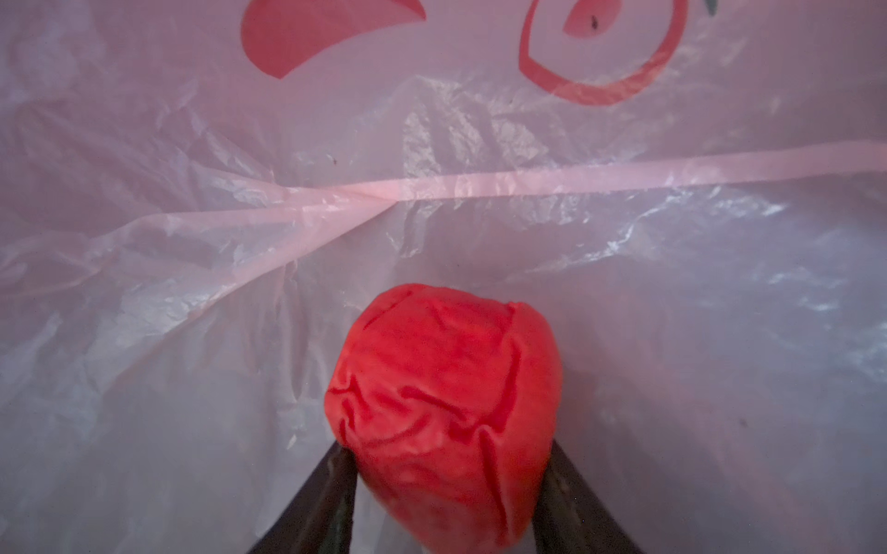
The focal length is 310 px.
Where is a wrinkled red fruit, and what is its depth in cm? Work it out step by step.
Position in the image: (445, 391)
Edges: (326, 398), (551, 443)
Apparent size = √((551 - 326)² + (443 - 398)²) = 229 px
Real size ≈ 5.9 cm
Distance from the camera = focal length · real size / apparent size = 310 · 5.9 / 229 = 8.0 cm
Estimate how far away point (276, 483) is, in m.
0.134
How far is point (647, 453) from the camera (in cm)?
10.7
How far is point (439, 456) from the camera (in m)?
0.072
